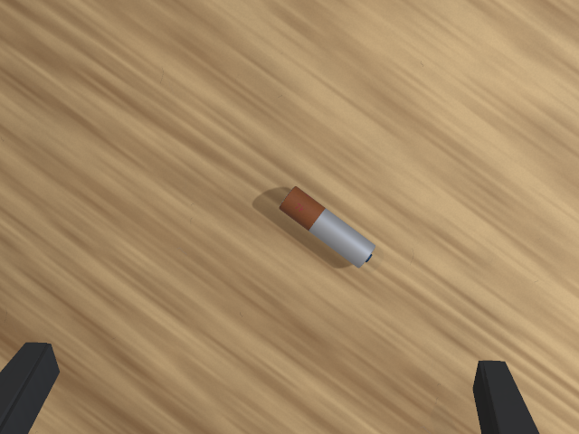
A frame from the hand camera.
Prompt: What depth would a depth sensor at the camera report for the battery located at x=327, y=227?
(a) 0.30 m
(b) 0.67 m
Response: a

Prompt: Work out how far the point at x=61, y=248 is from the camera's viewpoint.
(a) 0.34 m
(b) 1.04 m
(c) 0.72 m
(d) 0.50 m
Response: a

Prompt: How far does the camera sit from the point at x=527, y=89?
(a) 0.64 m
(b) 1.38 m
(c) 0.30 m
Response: c

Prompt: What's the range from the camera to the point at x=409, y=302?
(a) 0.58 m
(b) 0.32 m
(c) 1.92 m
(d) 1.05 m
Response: b

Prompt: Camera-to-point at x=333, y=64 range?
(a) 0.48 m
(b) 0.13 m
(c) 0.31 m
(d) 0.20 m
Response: c

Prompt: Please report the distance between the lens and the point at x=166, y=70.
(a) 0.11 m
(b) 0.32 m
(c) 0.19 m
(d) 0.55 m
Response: b

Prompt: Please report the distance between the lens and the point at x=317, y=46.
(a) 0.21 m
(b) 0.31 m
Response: b

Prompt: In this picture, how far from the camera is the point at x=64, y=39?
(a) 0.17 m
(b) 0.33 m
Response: b

